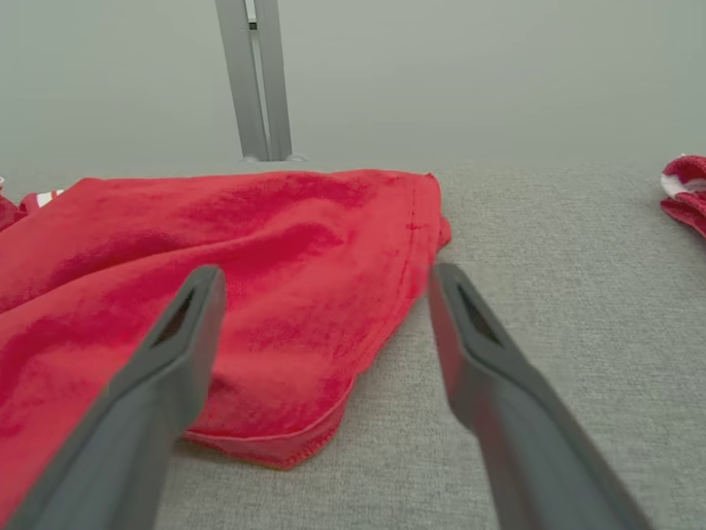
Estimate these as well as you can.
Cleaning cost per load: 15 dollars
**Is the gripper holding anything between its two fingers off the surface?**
No, the gripper's fingers are open and not holding anything up.

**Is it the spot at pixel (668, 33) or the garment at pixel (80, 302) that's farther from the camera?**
The spot at pixel (668, 33)

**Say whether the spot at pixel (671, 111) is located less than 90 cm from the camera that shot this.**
Yes

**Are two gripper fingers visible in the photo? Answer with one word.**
Yes

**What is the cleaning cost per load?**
The cleaning cost per load is 15 dollars.

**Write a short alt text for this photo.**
A robot gripper's open fingers reach over a red cloth lying on a grey surface.

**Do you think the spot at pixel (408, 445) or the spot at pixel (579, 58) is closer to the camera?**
The spot at pixel (408, 445)

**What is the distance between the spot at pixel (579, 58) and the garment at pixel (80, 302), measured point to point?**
64.7 cm

